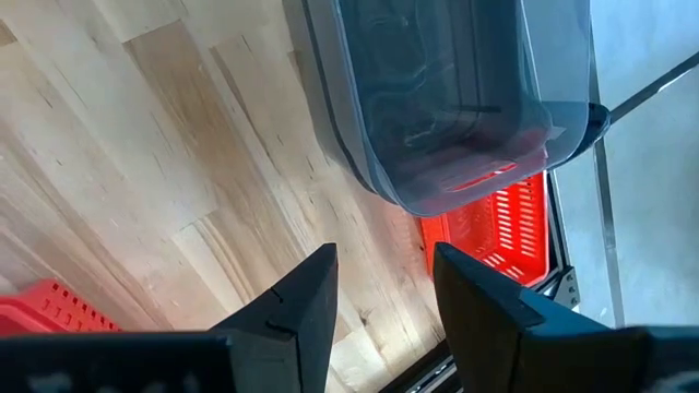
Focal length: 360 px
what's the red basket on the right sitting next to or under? the clear grey-blue plastic container
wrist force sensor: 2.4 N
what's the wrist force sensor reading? the wrist force sensor reads 2.4 N.
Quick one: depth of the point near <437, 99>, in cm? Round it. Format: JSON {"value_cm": 31}
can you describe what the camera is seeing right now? the view looks down on a light wooden surface, with clear grey-blue plastic containers near the top and red plastic baskets at the right and lower left. two dark gripper fingers reach in from the bottom. on the right there's a pale grey area with dark lines across it.
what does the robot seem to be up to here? it might be handling or sorting plastic containers and baskets, but nothing is clearly in its grip yet.
